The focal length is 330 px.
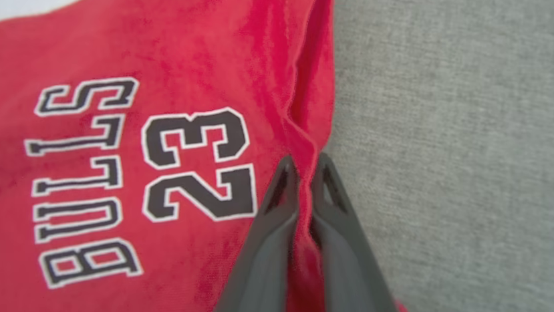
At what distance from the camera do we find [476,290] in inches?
3.62

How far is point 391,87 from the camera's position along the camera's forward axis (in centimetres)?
10.7

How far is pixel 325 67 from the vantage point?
0.318 feet

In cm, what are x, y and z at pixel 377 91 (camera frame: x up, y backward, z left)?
(2.1, -10.7, -3.4)

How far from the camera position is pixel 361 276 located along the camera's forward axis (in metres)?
0.065

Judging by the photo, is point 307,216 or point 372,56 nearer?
point 307,216

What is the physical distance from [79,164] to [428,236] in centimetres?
10.4

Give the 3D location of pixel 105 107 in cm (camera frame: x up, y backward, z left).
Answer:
(1.5, -10.0, 5.1)

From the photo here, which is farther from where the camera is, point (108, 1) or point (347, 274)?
point (108, 1)

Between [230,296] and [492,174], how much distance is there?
0.085 meters

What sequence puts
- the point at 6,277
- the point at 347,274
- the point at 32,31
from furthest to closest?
1. the point at 32,31
2. the point at 6,277
3. the point at 347,274

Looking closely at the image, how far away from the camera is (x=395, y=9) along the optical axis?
11.4 cm

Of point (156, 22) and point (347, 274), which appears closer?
point (347, 274)

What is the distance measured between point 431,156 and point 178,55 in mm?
86

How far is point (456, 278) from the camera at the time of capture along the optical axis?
9.3 centimetres

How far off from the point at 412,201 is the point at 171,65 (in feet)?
0.281

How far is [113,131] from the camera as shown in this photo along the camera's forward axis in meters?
0.100

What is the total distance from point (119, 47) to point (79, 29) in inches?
0.77

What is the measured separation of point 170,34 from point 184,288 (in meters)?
0.078

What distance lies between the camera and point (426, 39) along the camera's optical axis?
110 mm

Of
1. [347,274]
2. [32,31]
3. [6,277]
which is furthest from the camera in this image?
[32,31]

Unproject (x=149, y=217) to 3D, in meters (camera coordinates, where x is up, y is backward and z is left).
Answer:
(-0.017, -0.094, 0.035)

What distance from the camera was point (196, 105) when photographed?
10.2cm
